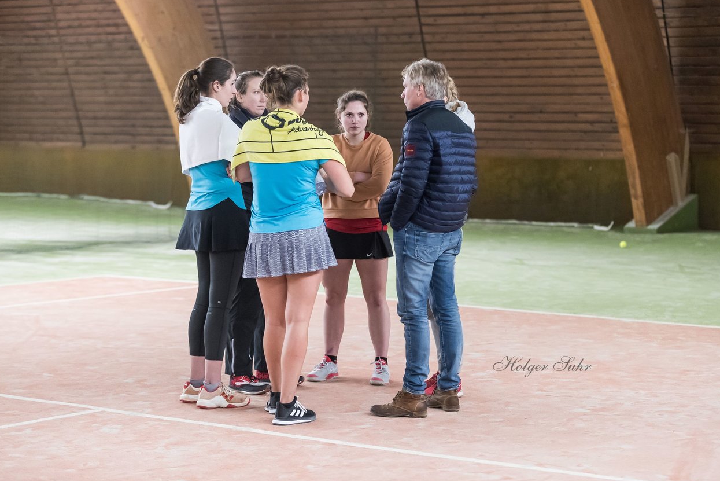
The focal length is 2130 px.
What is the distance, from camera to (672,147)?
27398 millimetres

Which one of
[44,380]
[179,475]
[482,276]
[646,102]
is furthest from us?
[646,102]

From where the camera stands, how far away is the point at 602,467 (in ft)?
24.6

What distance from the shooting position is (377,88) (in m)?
30.1

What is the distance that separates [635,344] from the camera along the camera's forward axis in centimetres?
1247

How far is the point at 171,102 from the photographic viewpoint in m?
28.0

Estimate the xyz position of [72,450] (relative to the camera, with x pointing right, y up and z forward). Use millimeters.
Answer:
(-1070, -780, 7912)

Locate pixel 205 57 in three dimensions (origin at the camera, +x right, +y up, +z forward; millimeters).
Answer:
(-2051, 2427, 28278)

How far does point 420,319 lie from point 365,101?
1691 mm

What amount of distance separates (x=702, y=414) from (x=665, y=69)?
1800 cm

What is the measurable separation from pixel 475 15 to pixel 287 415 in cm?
1955

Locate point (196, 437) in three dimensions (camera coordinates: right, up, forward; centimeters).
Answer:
(-64, -77, 831)

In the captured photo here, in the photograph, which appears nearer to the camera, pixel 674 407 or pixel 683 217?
pixel 674 407

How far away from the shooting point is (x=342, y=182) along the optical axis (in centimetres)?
867

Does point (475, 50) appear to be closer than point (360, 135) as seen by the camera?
No

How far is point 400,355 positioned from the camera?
38.7 ft

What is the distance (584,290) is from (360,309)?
297 cm

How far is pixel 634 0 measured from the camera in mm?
25412

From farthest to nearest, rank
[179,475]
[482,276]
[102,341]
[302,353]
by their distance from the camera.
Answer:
[482,276], [102,341], [302,353], [179,475]

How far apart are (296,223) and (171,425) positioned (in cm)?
97

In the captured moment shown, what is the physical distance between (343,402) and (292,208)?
130 cm

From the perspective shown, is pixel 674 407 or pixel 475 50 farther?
pixel 475 50

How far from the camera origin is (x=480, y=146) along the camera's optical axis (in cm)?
3044
